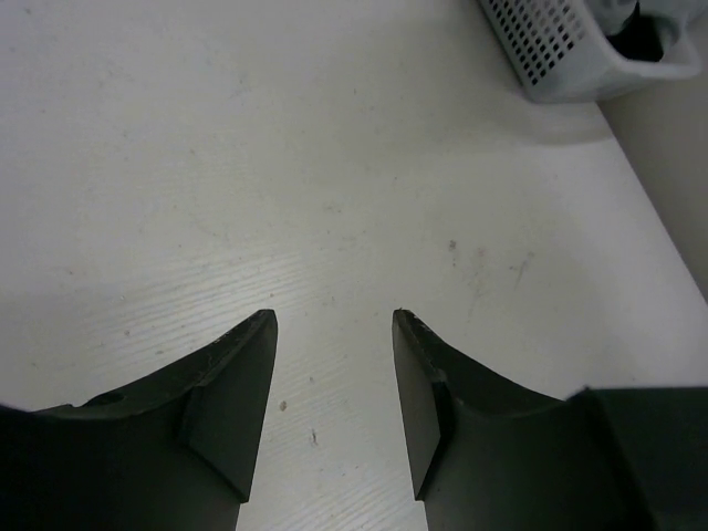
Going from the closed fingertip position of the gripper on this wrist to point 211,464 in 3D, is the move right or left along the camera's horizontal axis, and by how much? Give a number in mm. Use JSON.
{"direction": "left", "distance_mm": 22}

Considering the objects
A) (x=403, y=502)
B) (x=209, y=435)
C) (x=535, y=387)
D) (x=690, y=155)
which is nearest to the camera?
(x=209, y=435)

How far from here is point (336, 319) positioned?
29.8 cm

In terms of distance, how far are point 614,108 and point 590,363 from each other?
0.407m

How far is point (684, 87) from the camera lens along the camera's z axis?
0.554 metres

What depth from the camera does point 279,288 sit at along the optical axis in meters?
0.286

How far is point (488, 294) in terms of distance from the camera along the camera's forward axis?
37.4 cm

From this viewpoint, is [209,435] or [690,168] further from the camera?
[690,168]

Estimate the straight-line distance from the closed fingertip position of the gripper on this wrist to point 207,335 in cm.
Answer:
13.2

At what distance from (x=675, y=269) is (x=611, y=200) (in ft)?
0.418

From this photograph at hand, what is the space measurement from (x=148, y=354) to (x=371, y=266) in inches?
6.44

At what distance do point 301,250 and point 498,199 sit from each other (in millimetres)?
224

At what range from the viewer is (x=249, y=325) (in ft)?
0.417

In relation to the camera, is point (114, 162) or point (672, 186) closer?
point (114, 162)

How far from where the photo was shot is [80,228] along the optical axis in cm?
24.2

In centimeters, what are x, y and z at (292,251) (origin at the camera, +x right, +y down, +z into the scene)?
(-3.7, -1.4, 29.9)

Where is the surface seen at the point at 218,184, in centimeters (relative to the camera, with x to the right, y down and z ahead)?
(-8.6, -5.9, 29.0)

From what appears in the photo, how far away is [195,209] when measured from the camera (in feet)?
0.907

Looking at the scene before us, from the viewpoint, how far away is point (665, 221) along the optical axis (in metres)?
0.599

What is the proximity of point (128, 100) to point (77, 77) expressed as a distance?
0.101 feet

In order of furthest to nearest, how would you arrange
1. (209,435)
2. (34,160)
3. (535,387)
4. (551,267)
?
(551,267) → (535,387) → (34,160) → (209,435)

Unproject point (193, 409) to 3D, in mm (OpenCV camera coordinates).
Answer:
(-27, 25, 76)

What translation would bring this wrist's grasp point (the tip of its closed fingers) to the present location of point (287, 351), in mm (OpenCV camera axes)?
(-32, 34, 124)

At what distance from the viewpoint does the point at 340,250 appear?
31.7cm

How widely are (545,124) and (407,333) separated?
49.0 cm

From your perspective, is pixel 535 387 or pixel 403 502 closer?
pixel 403 502

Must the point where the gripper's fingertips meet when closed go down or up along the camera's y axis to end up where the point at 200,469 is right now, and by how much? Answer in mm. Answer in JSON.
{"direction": "down", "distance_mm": 21}
